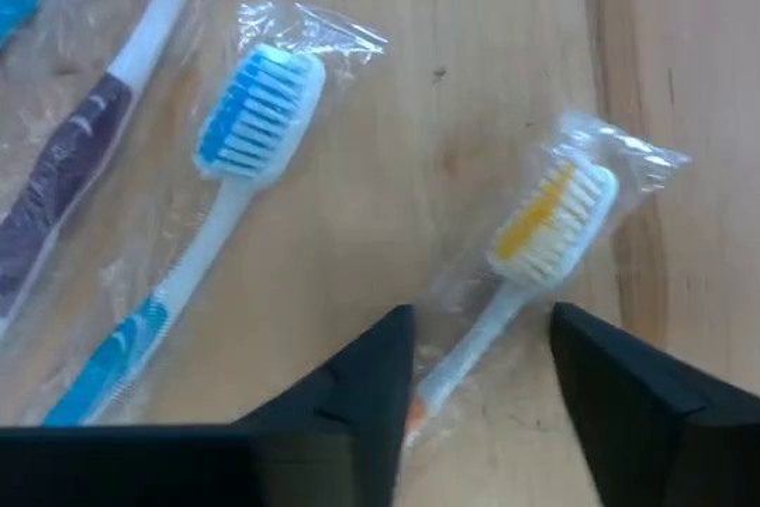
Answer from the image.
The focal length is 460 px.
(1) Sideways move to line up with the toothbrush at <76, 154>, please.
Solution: left: 94 mm
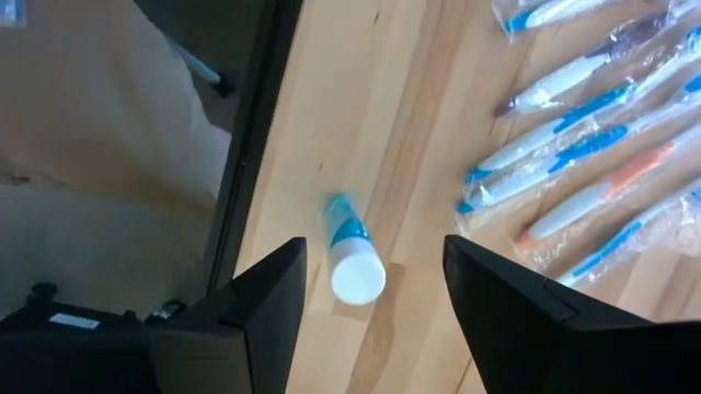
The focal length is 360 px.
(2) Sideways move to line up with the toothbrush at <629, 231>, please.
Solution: right: 185 mm
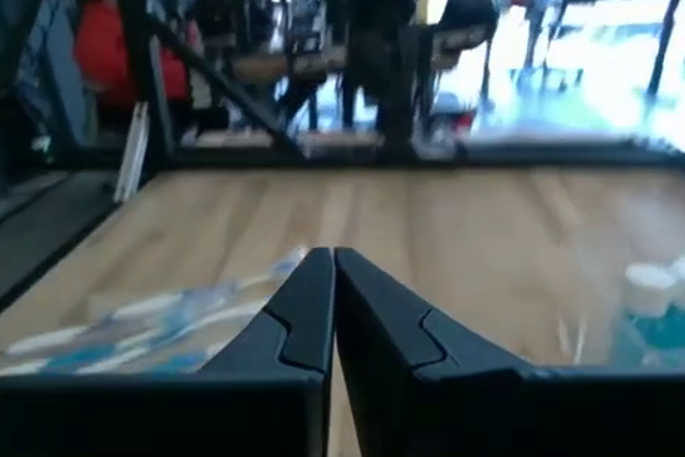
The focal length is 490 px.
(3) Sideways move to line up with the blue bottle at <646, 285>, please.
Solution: right: 184 mm
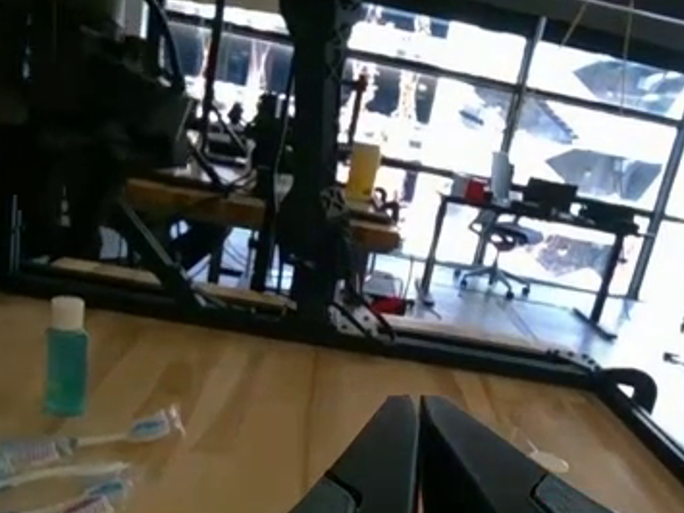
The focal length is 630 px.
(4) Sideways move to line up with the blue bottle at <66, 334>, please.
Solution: left: 238 mm
